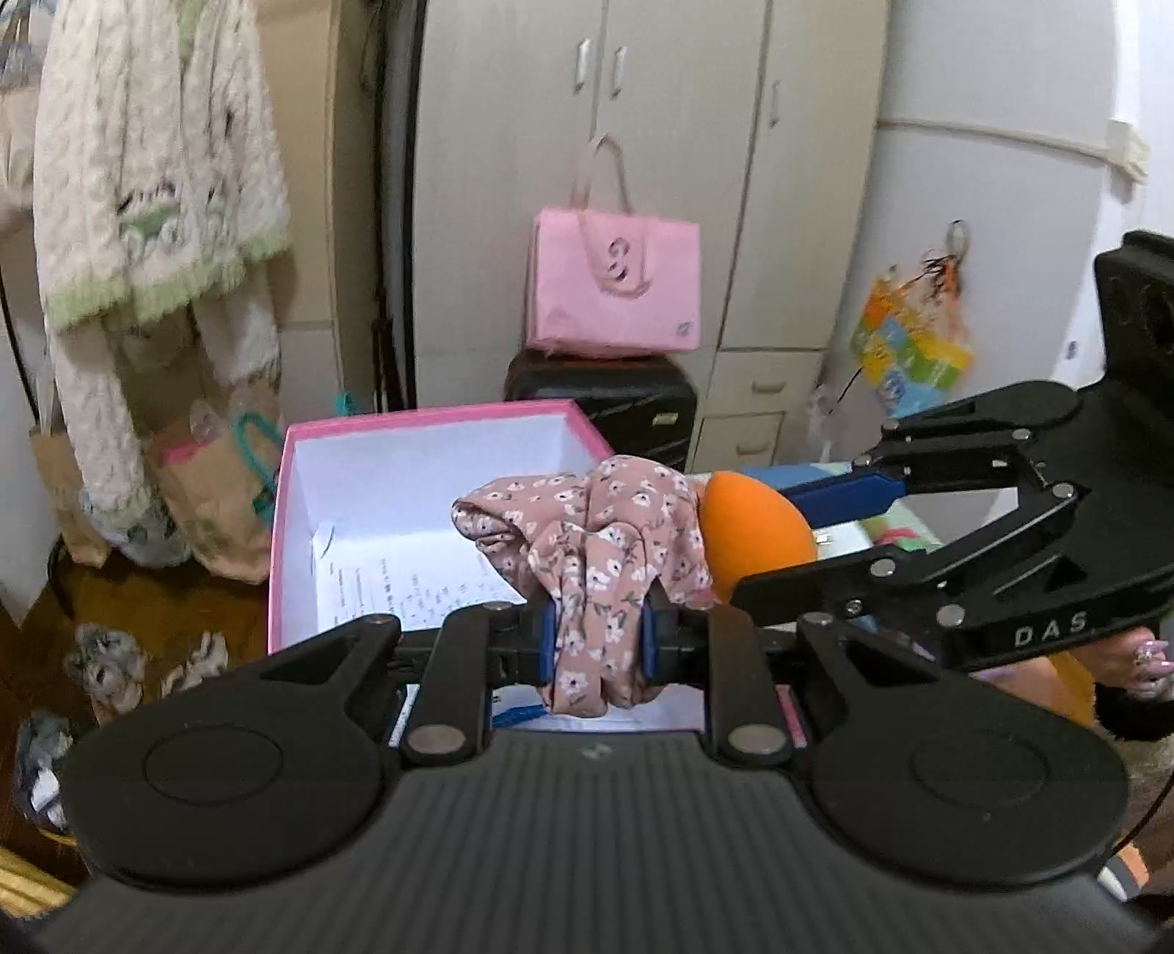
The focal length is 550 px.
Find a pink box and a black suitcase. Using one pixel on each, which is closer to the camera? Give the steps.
Pink box: pixel (365, 538), depth: about 38.9 cm
Black suitcase: pixel (642, 402), depth: about 99.5 cm
Depths: 38.9 < 99.5
Answer: pink box
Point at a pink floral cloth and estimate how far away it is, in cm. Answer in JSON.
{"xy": [593, 538], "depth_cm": 13.5}
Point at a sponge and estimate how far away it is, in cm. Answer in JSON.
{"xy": [752, 528], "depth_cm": 15.6}
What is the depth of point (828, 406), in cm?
134.4
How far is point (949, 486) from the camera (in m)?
0.176
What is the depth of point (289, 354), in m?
1.088
